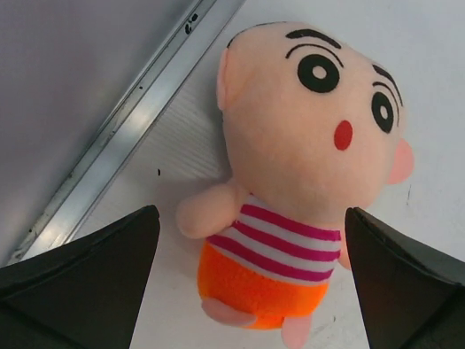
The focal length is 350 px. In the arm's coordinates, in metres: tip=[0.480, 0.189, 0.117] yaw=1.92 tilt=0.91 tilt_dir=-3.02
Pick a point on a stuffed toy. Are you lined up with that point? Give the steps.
Stuffed toy: at (313, 110)
Spot straight below the gripper: (236, 205)
Error right in the picture ≈ 0.030 m
Error up in the picture ≈ 0.047 m
Picture right, in the arm's axes = (cos(yaw), sin(yaw)) = (cos(1.92), sin(1.92)) = (-0.342, 0.940)
Picture up, in the arm's axes = (-sin(yaw), cos(yaw)) = (-0.940, -0.342)
Move = error right · picture right + error up · picture up = 0.030 · (-0.342, 0.940) + 0.047 · (-0.940, -0.342) = (-0.054, 0.012) m
New position = tip + move = (0.480, 0.189) + (-0.054, 0.012) = (0.426, 0.201) m
Length of the move = √((-0.054)² + 0.012²) = 0.055 m
Lined up (within 0.02 m)? 0.055 ≥ 0.02, so no
